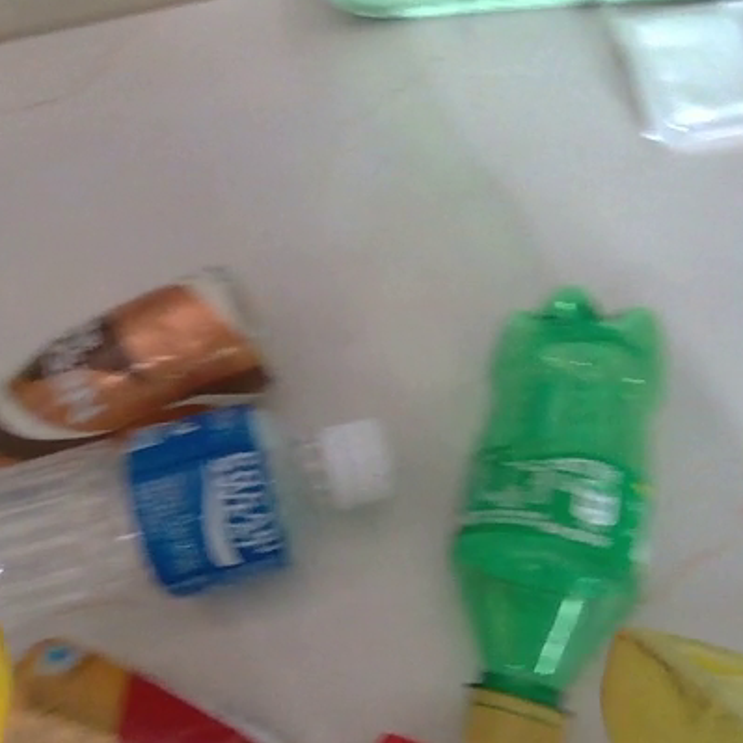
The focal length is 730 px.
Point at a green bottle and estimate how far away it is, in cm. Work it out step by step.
Pixel: (552, 529)
Endpoints: (461, 518), (643, 539)
Span in the image = √((643 - 461)² + (539 - 518)²) = 183 px
True span ≈ 5.6 cm
Depth = focal length × true span / span in the image = 730 × 5.6 / 183 = 22.3 cm
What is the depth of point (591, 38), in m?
0.400
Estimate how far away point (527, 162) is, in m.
0.366
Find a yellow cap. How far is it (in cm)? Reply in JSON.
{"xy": [514, 730], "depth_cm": 21.3}
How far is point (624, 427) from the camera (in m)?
0.238
